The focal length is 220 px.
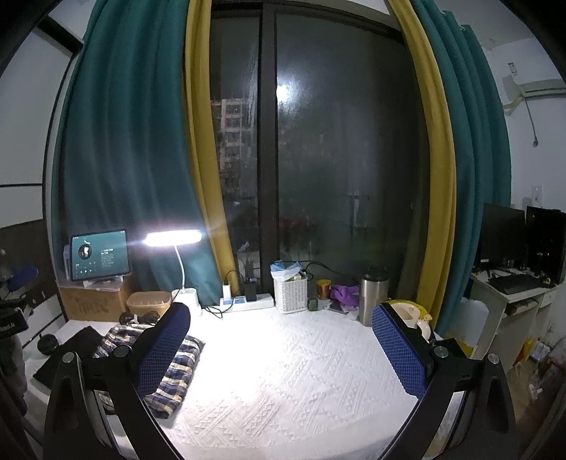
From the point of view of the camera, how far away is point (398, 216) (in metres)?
0.82

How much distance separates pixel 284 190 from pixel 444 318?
905 mm

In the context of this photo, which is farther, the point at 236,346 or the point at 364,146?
the point at 364,146

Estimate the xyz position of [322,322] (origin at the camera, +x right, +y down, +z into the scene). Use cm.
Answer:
(12.9, 24.4, 63.1)

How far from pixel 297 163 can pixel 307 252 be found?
332 millimetres

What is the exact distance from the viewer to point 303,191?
0.77 meters

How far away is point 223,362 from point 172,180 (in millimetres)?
520

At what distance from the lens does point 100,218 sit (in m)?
0.62

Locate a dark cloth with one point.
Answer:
(86, 341)

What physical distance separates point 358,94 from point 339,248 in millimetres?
656

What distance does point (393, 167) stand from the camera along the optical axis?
78.3 centimetres

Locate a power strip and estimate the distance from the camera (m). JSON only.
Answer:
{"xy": [246, 305], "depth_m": 0.727}

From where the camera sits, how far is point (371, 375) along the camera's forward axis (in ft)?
1.27

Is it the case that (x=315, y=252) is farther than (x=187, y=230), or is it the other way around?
(x=315, y=252)

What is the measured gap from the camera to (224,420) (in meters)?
0.29

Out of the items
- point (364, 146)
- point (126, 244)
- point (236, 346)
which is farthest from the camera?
point (364, 146)

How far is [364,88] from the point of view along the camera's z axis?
2.310 feet

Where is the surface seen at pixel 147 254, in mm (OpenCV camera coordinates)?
(-464, 41, 658)

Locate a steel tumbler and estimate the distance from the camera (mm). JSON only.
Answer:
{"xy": [371, 297], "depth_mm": 558}

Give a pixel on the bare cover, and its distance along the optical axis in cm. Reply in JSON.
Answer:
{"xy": [283, 371], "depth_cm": 43.3}

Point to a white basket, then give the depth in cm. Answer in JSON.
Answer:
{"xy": [290, 293], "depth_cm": 69.0}

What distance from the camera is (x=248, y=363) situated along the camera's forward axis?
1.513 ft
